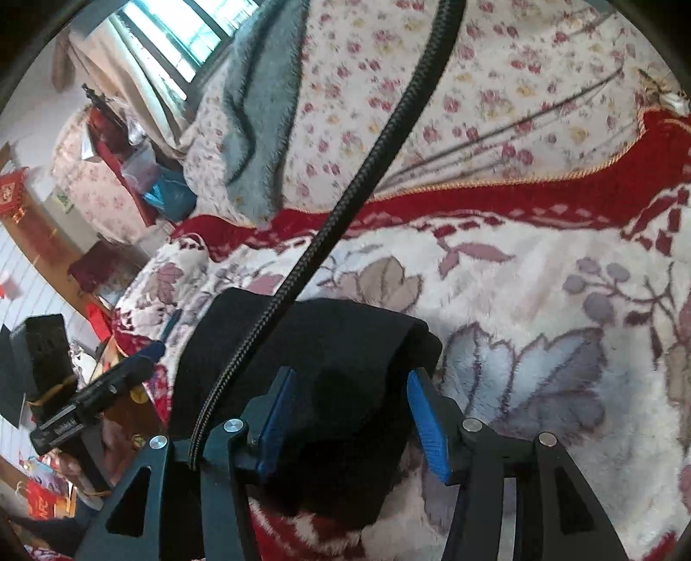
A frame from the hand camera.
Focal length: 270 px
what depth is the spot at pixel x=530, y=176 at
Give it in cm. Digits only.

27.3

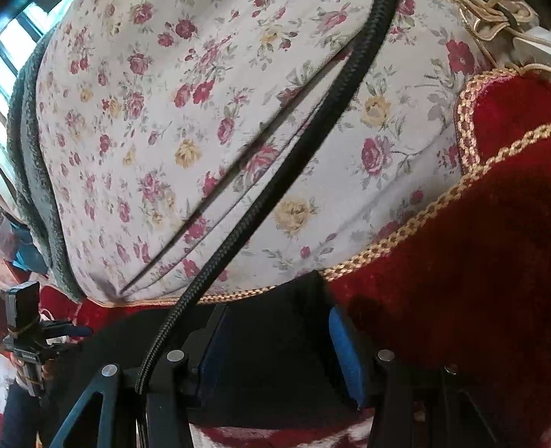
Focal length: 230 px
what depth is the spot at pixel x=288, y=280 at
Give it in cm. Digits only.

18.1

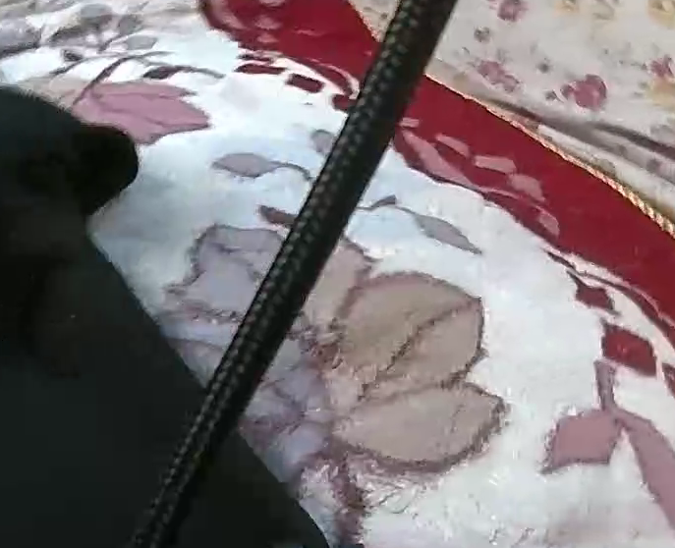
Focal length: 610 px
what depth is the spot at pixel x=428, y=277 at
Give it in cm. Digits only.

20.9

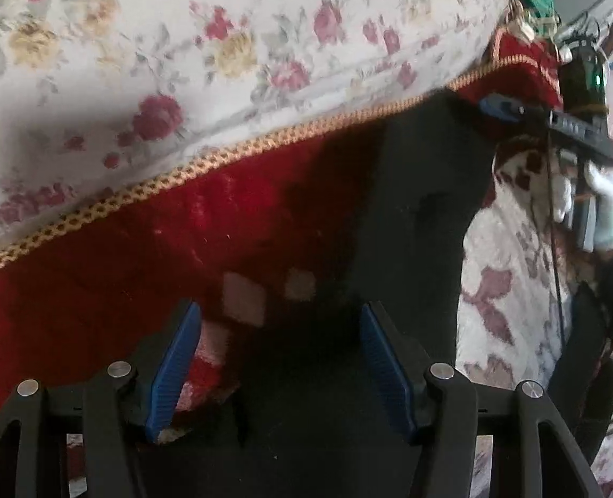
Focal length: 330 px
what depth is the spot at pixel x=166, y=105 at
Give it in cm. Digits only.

12.7

